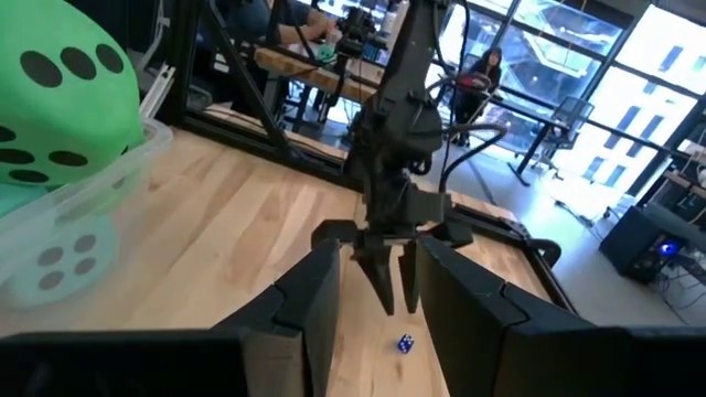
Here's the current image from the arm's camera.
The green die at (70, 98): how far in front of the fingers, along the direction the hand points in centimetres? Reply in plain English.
Looks like 8.3 centimetres.
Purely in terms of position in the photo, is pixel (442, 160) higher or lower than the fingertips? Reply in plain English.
Pixel (442, 160) is higher in the photo.
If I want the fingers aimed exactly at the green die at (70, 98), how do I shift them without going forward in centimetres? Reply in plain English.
Just 14.7 centimetres left and 3.9 centimetres up.
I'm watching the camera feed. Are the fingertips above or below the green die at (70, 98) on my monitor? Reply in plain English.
The fingertips appear below the green die at (70, 98) in the picture.
